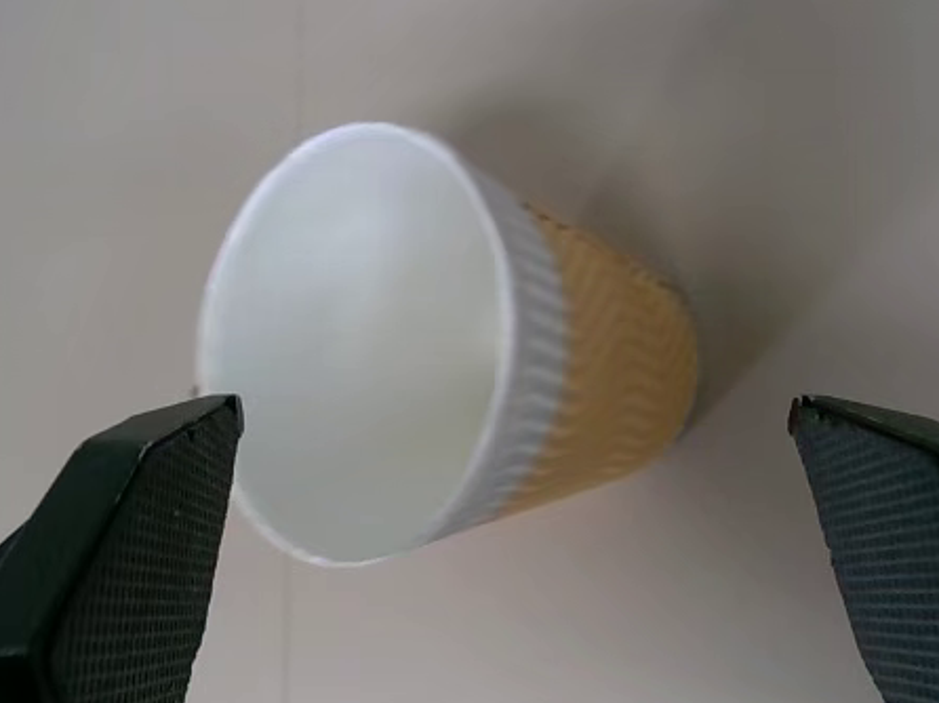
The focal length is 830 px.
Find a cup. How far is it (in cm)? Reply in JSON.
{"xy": [527, 388], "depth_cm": 11.8}
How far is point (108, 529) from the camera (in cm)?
6.6
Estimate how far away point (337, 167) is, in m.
0.144
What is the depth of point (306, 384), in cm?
16.1
